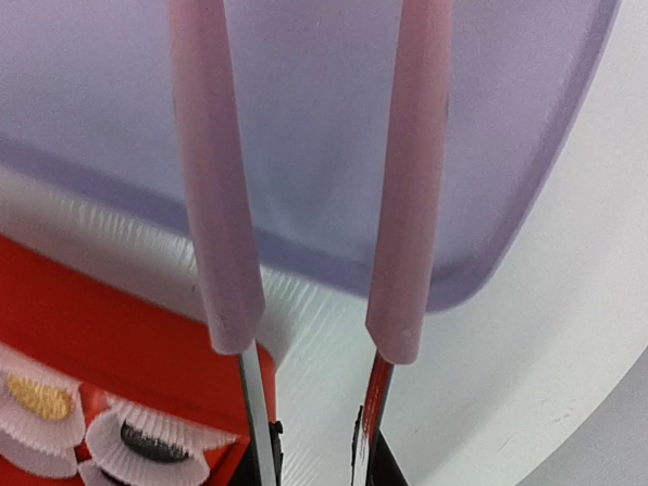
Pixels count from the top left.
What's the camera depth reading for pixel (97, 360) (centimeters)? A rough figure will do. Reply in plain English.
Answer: Roughly 12 centimetres.
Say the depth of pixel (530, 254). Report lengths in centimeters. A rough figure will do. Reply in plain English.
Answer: I'd say 18 centimetres.
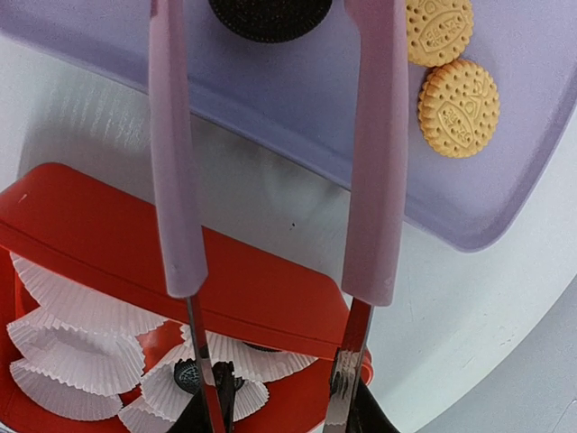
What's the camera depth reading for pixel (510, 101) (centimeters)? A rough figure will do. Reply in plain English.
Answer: Roughly 13 centimetres.
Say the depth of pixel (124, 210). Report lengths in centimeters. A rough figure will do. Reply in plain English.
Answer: I'd say 11 centimetres.
